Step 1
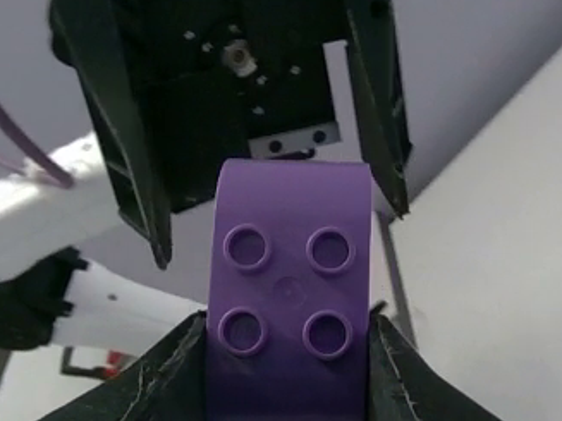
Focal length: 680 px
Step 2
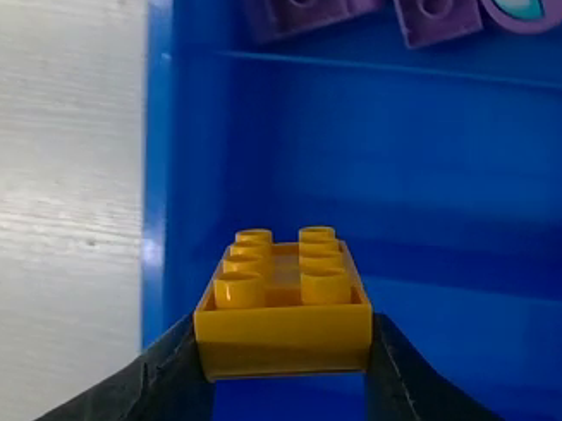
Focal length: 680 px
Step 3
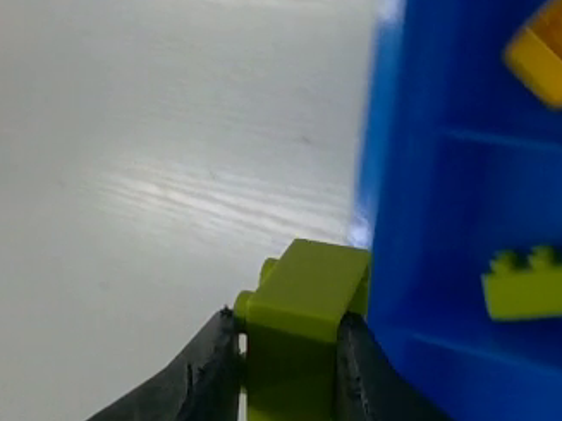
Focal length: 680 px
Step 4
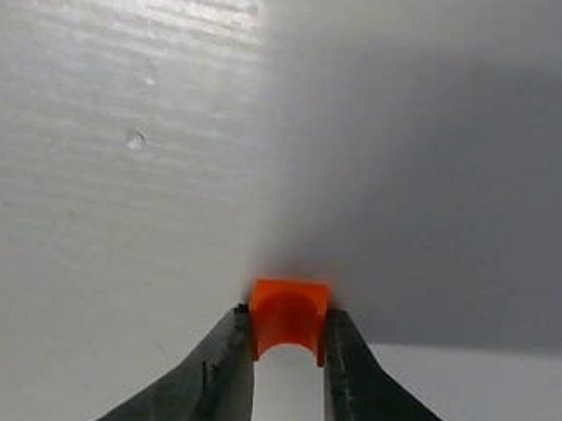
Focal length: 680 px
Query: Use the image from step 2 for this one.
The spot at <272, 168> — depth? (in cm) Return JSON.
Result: {"estimate_cm": 32.1}
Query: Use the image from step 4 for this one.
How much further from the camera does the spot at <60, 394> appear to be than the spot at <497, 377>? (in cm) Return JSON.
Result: {"estimate_cm": 2.9}
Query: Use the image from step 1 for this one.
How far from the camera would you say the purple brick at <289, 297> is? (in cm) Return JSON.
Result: {"estimate_cm": 13.0}
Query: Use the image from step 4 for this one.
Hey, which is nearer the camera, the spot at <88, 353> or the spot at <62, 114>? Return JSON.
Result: {"estimate": "spot at <62, 114>"}
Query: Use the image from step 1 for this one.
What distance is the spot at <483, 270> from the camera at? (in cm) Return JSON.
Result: {"estimate_cm": 66.1}
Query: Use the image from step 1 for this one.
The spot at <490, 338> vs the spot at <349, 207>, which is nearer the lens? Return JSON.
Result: {"estimate": "spot at <349, 207>"}
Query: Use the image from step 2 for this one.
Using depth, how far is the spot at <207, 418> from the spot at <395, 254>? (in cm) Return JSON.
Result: {"estimate_cm": 18.2}
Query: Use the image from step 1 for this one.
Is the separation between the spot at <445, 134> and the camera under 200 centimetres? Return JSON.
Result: {"estimate": true}
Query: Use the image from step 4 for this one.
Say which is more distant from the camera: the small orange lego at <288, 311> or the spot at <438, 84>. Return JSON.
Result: {"estimate": "small orange lego at <288, 311>"}
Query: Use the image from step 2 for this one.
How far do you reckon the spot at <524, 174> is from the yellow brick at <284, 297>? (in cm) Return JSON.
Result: {"estimate_cm": 20.1}
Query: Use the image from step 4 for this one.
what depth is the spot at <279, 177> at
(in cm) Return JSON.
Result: {"estimate_cm": 12.8}
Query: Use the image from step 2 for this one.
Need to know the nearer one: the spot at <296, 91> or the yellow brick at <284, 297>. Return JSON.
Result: {"estimate": "yellow brick at <284, 297>"}
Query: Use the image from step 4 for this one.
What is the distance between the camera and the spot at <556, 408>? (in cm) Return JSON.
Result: {"estimate_cm": 14.9}
